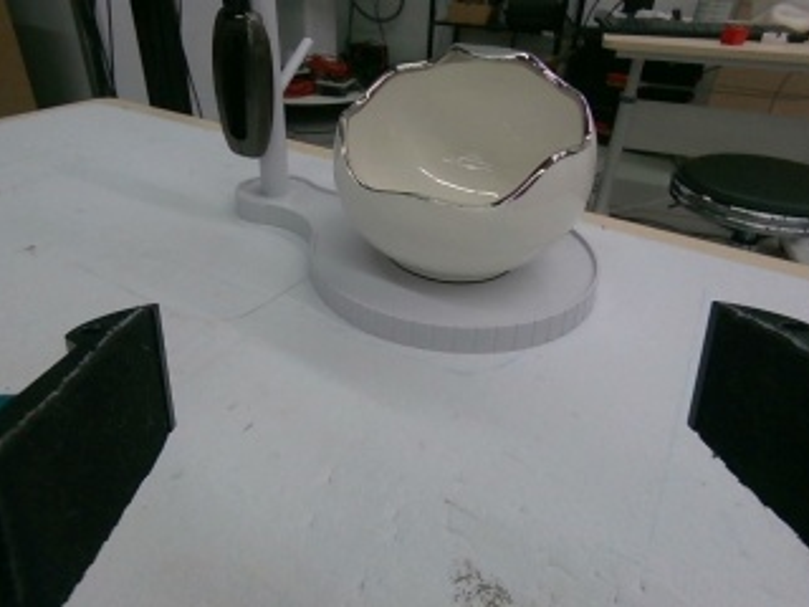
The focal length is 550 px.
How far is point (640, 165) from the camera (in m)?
2.21
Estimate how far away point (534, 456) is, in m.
0.21
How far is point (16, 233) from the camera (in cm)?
36.2
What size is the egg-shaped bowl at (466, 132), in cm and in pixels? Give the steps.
Physical size ≈ 12.4 cm
Edges: (334, 163), (595, 163)
Size in pixels = 595 - 334 = 261 px
